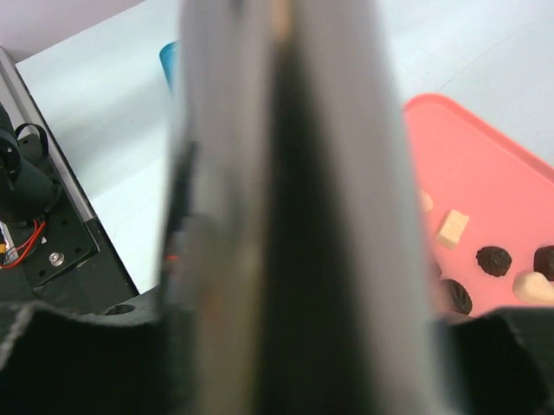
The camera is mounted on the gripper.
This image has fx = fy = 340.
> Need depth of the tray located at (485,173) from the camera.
~36.5cm
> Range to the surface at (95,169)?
~40.7cm
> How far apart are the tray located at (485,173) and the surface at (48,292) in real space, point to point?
~47.6cm
